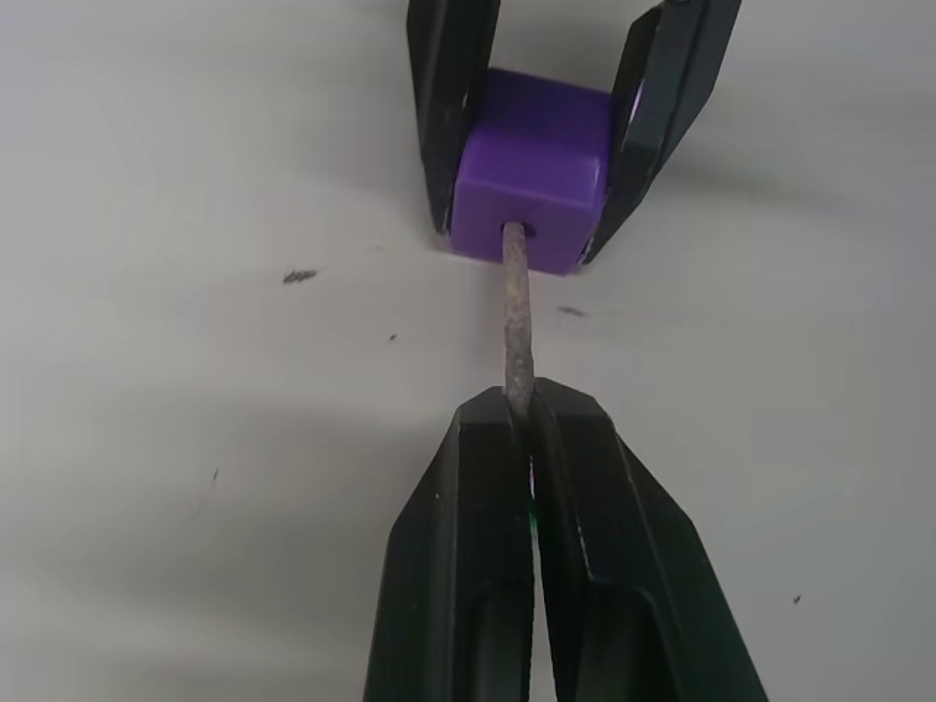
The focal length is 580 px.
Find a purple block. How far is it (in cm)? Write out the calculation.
Location: (534, 160)
Opposite edges: (463, 158), (604, 188)
Span in the image = √((604 − 463)² + (188 − 158)²) = 144 px
Physical span ≈ 2.8 cm
Depth = focal length × physical span / span in the image = 580 × 2.8 / 144 = 11.3 cm
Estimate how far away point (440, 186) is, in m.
0.116
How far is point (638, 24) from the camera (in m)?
0.112
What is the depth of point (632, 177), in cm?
11.2
